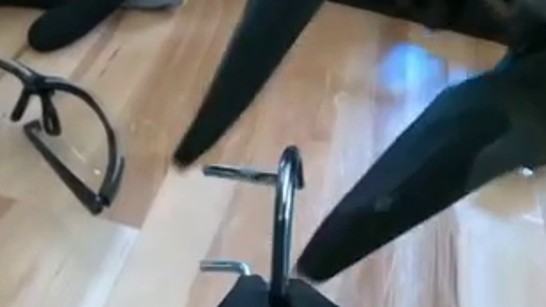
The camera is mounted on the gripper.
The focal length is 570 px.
Q1. Depth to the point at x=525, y=306, please. I need it in meters. Roughly is fine.
A1. About 0.31 metres.

Q2. Check which of the point at x=228, y=219 and the point at x=536, y=133 is farther from the camera.
A2. The point at x=228, y=219.

Q3. What depth does the camera see the point at x=57, y=29 at (meters)? Roughly is fine.
A3. About 0.39 metres.

Q4. how much deeper in the frame is the point at x=138, y=20 than the point at x=18, y=104
I need it in meters. Roughly is fine.
A4. About 0.11 metres.

Q5. Is the point at x=444, y=55 more than 0.82 metres from where the picture was taken? (Y/N)
A5. N.

